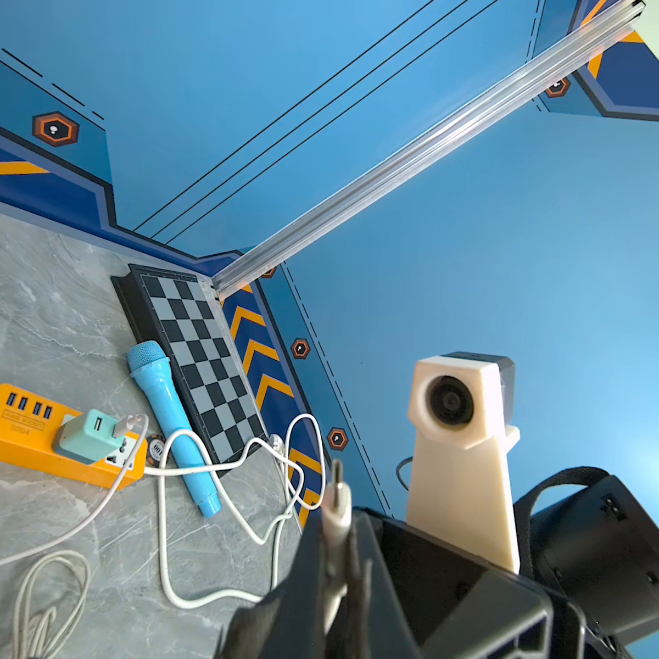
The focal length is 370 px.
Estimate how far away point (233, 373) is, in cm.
65.3
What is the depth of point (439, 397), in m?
0.162
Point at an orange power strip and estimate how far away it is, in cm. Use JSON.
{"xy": [11, 424], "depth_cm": 32.0}
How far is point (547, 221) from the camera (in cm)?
69.2
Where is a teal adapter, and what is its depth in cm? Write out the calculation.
Location: (84, 440)
Edges: (76, 417), (99, 460)
Apparent size = √((99 − 76)² + (460 − 417)²) = 49 px
Real size ≈ 4.6 cm
Distance from the camera = focal length × real size / apparent size = 370 × 4.6 / 49 = 34.7 cm
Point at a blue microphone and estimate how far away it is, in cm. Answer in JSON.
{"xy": [147, 360], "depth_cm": 48.5}
